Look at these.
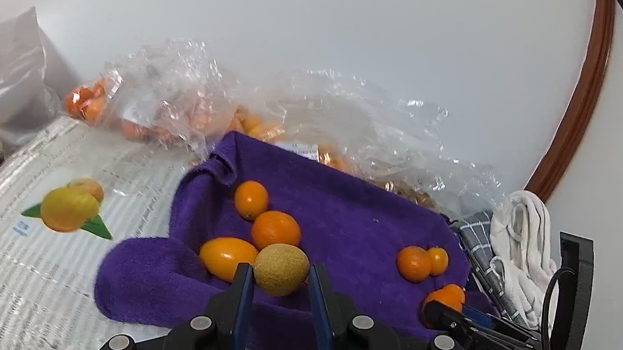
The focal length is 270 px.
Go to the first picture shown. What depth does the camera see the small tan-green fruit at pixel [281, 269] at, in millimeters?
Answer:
114 mm
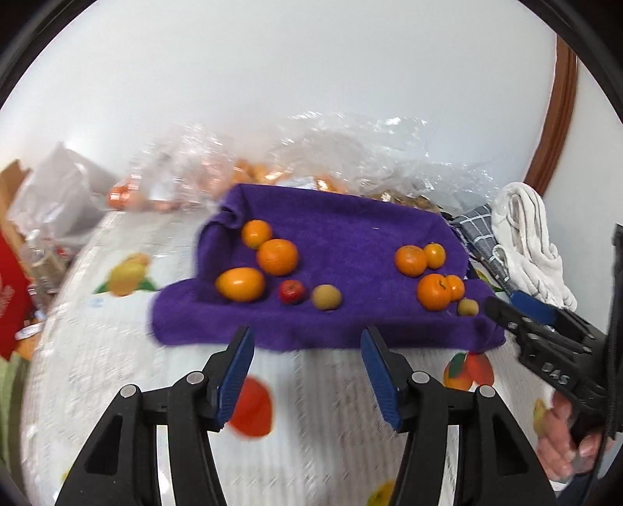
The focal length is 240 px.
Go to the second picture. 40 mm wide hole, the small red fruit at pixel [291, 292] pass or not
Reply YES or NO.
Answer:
YES
